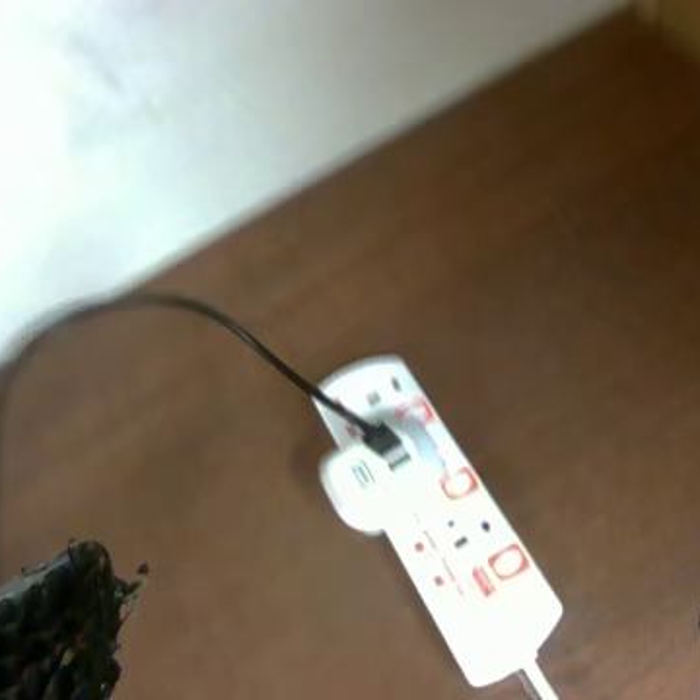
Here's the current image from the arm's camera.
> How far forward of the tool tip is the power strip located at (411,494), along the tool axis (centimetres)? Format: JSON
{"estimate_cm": 22.2}
